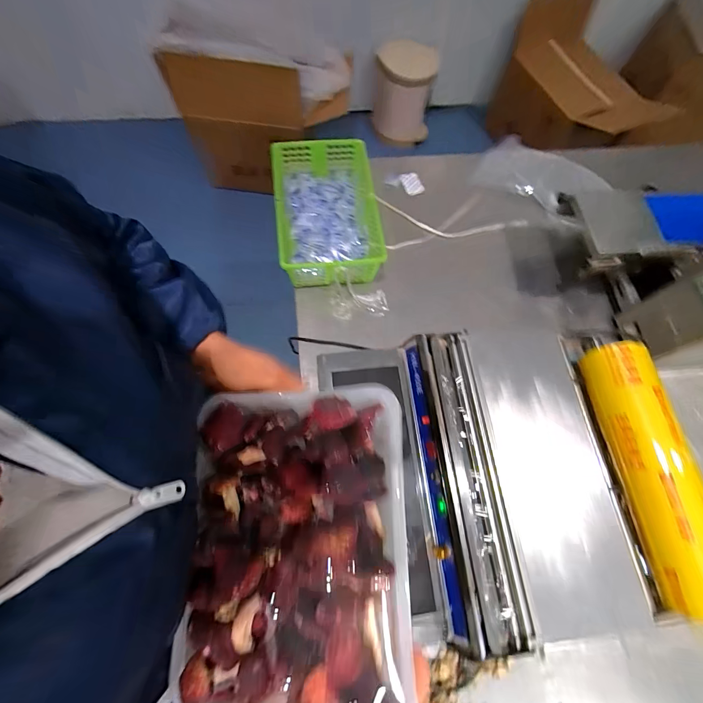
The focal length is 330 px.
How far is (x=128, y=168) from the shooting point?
1.670 meters

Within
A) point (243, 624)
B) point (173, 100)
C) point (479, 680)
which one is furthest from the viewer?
point (173, 100)

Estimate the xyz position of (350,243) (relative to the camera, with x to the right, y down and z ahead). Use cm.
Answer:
(-0.2, -24.0, 74.8)

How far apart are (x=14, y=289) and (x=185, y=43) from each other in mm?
1435

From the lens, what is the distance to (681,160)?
89.2 centimetres

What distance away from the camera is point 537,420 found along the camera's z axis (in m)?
0.577

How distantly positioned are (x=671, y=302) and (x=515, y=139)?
0.548 m

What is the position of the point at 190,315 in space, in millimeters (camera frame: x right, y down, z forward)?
(-166, -37, 345)

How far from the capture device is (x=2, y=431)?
16.4 cm

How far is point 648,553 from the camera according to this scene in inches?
20.18

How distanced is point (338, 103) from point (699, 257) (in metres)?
1.162

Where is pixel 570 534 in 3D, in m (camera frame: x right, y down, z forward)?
(0.337, 0.282, 0.516)

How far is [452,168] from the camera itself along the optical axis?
33.79 inches

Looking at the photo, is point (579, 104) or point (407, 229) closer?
point (407, 229)

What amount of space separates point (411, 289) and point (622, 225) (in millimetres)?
452

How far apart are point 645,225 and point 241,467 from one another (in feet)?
2.852

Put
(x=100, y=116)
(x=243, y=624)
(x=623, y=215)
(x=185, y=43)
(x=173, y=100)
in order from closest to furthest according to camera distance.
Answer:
(x=243, y=624)
(x=623, y=215)
(x=185, y=43)
(x=173, y=100)
(x=100, y=116)

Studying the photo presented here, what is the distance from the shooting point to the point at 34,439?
0.566 feet

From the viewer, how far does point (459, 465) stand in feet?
1.714

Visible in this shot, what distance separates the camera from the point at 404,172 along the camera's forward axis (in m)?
0.849

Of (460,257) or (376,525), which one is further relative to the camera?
(460,257)

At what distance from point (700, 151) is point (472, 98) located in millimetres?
1252

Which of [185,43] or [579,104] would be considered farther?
[579,104]
